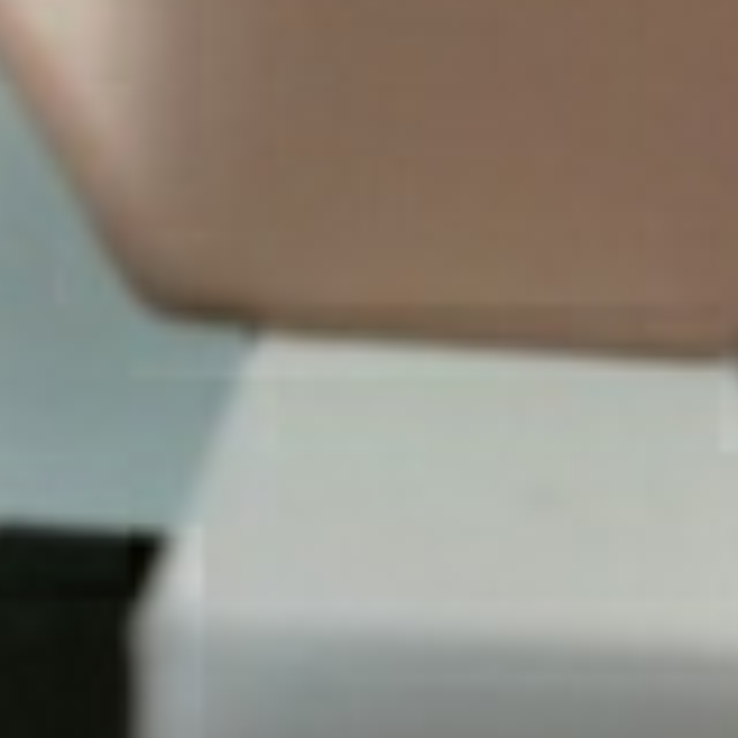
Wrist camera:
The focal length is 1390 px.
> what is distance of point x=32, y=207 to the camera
9.6 inches
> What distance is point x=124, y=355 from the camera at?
10.0 inches
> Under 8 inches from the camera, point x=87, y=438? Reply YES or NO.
NO
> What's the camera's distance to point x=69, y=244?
9.7 inches
